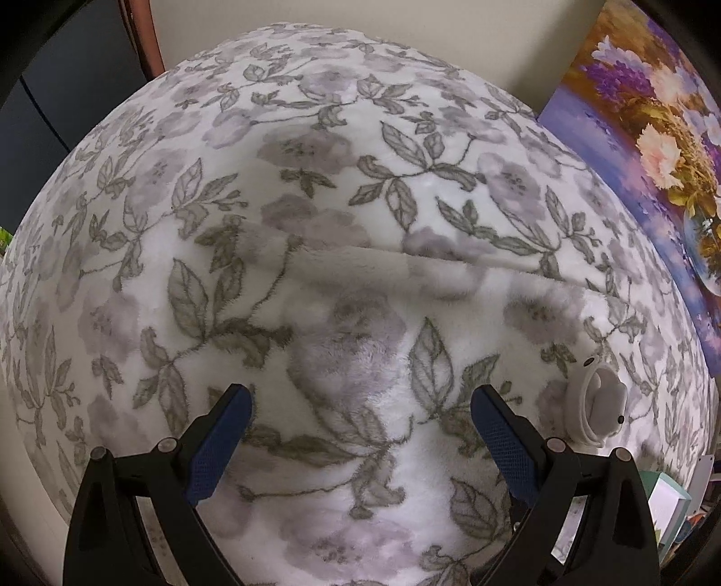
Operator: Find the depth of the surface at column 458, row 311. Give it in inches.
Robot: around 6.0 in
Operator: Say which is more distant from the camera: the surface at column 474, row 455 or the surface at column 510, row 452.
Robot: the surface at column 474, row 455
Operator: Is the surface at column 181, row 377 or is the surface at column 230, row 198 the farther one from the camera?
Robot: the surface at column 230, row 198
